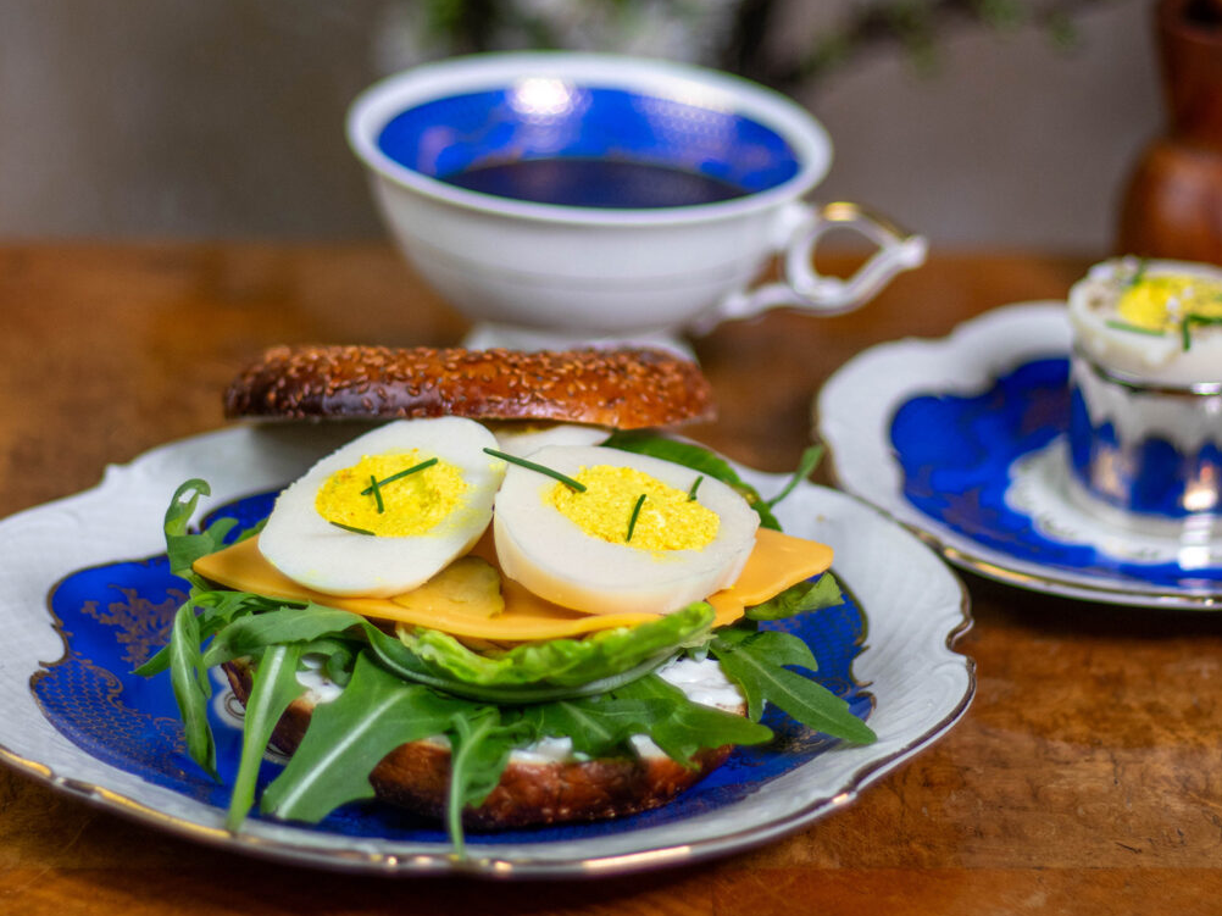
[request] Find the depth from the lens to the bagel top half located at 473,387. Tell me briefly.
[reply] Depth: 20.2 inches.
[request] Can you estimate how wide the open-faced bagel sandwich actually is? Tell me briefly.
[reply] Around 4.4 inches across.
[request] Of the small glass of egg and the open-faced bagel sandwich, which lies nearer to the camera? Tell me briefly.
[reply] Should be the open-faced bagel sandwich.
